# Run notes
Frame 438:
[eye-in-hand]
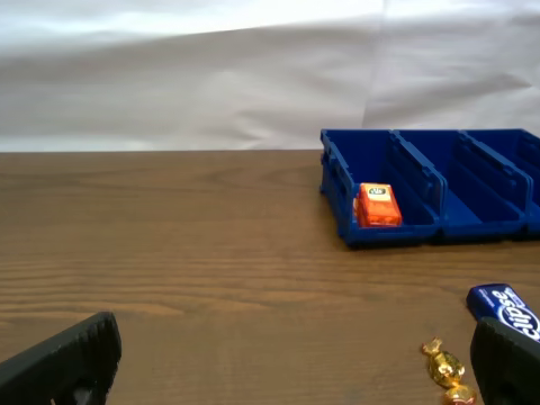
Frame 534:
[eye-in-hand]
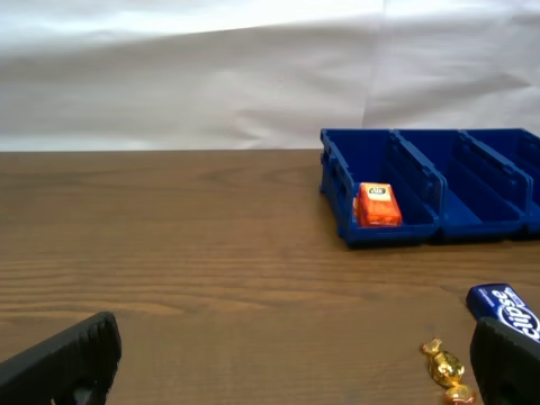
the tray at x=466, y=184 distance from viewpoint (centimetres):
46.3
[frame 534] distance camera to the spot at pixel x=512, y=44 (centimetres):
53.4
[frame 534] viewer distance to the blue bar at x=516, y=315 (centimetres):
28.0
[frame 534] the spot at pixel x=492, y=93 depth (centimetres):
57.4
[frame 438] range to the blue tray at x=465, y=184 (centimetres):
46.6
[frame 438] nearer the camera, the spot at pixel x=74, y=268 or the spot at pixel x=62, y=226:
spot at pixel x=74, y=268
